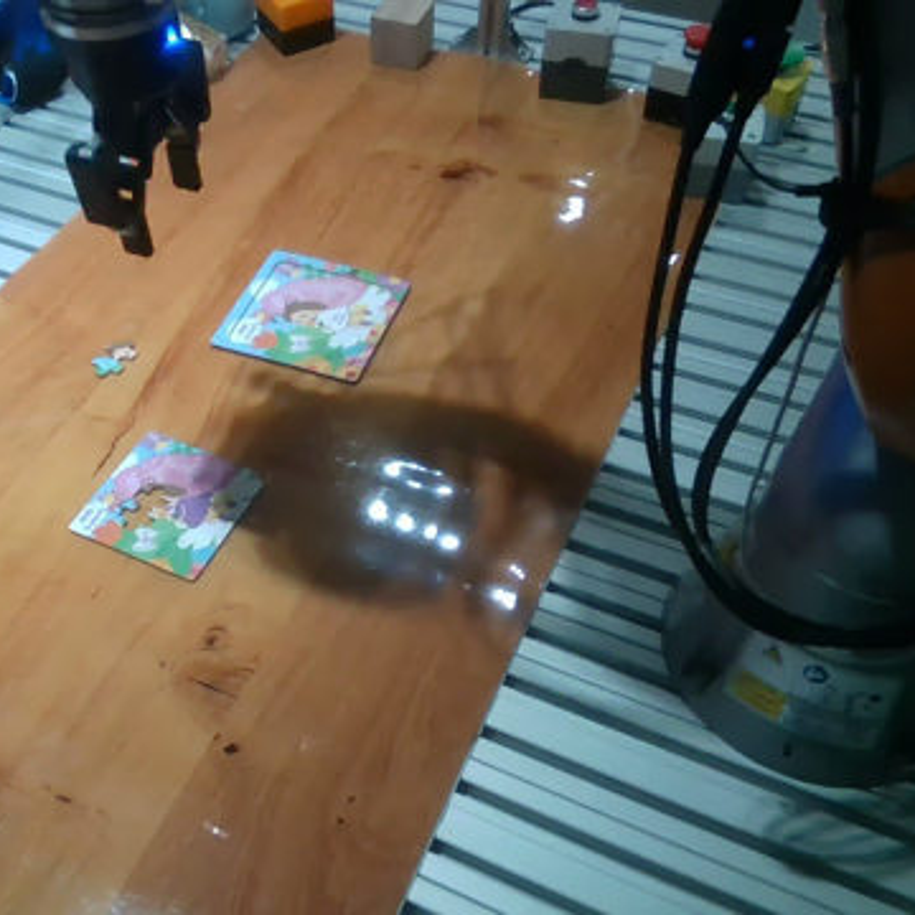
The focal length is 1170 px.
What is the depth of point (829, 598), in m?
0.672
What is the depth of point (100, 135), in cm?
73.5
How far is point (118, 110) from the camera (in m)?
0.728
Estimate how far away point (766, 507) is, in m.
0.701
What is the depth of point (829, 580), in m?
0.668
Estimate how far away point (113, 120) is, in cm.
73.0
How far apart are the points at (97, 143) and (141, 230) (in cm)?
7.8
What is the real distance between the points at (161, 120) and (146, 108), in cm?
2.3
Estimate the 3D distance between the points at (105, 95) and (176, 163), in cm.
13.1
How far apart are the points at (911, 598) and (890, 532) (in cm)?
3.8
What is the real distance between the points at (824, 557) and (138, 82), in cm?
49.1
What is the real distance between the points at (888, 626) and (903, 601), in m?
0.020
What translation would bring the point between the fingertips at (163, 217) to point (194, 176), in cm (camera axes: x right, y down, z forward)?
2.1, -3.1, 0.7
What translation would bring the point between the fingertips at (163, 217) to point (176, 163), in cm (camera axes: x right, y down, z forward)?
0.9, -4.0, 0.5
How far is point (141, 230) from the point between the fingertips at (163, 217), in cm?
4.9
